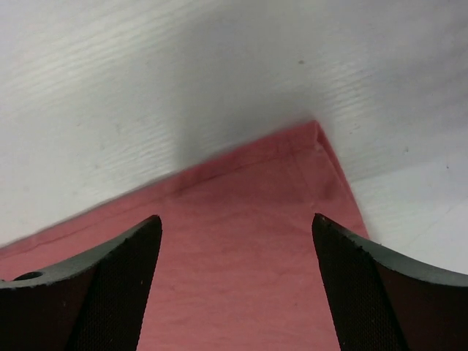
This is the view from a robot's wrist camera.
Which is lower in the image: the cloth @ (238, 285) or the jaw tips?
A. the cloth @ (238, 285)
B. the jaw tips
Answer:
A
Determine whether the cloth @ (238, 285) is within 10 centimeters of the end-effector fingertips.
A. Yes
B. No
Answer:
A
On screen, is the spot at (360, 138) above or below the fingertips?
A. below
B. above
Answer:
B
